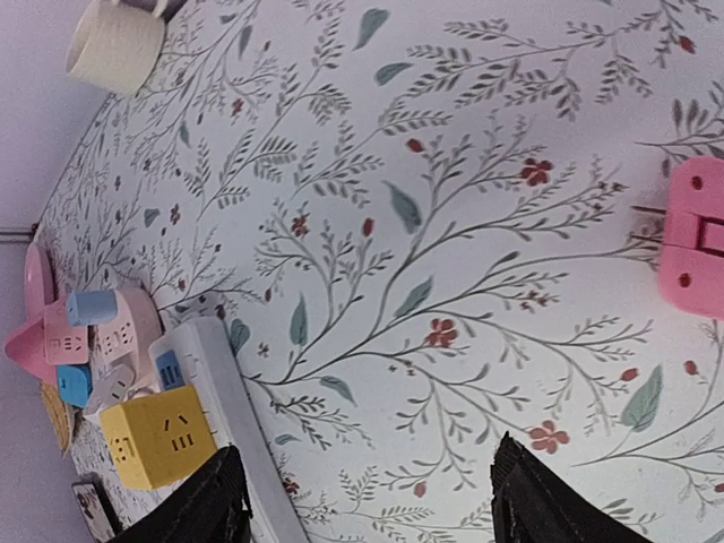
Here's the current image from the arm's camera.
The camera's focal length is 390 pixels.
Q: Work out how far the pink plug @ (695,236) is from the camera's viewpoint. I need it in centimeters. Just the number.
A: 11.5
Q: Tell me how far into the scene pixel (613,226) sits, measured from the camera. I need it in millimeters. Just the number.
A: 145
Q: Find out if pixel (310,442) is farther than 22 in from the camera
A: no
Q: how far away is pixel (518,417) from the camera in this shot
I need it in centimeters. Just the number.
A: 16.8
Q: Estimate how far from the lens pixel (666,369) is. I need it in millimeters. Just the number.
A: 132
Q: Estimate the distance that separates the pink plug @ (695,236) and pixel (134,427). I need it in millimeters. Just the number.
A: 306
